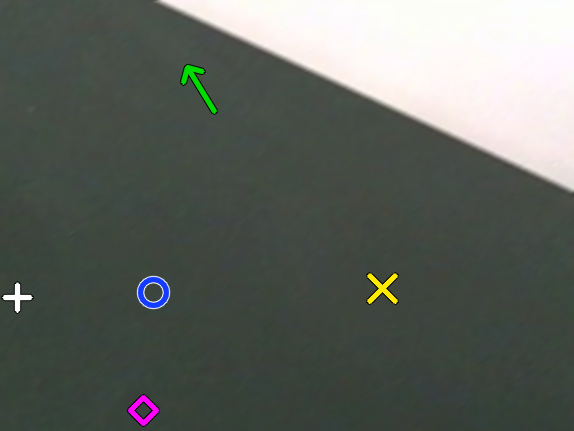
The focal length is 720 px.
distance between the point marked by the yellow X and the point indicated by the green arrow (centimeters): 23.1
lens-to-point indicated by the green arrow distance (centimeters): 54.5
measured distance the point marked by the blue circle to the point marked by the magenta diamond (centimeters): 7.2
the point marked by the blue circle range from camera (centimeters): 40.4
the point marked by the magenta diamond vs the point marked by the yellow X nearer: point marked by the magenta diamond
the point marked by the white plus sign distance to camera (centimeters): 38.6
